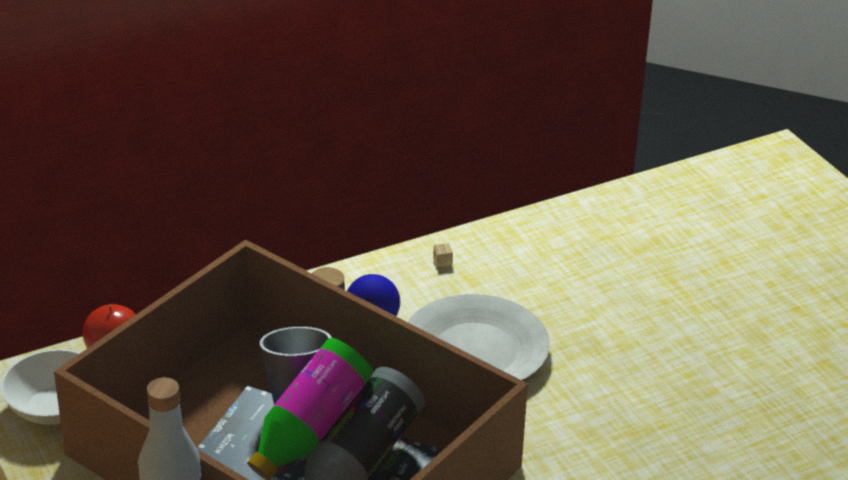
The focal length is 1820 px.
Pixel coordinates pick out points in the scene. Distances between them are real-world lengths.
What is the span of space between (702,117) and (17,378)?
7.973ft

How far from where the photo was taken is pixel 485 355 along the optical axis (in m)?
2.13

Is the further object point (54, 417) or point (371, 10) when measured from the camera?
point (371, 10)

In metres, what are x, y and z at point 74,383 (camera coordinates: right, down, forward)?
(-0.365, 0.150, 1.905)

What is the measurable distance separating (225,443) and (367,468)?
18.0cm

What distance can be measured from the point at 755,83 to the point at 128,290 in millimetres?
2116

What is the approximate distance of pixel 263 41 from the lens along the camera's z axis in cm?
249.3

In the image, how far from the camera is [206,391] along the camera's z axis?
2.08m

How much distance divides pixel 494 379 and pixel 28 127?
0.80 meters

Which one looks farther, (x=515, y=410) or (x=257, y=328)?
(x=257, y=328)

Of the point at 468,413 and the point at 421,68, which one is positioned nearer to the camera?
the point at 468,413

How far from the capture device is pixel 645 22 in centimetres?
281.4

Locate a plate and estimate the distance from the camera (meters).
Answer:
(488, 330), 2.172 meters

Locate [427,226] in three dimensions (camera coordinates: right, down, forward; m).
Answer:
(0.005, -0.021, 2.833)

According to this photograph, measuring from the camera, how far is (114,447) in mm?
1915

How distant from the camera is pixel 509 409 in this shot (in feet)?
6.26

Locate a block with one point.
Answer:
(443, 255)

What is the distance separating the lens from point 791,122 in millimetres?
4170

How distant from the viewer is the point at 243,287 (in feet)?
7.00
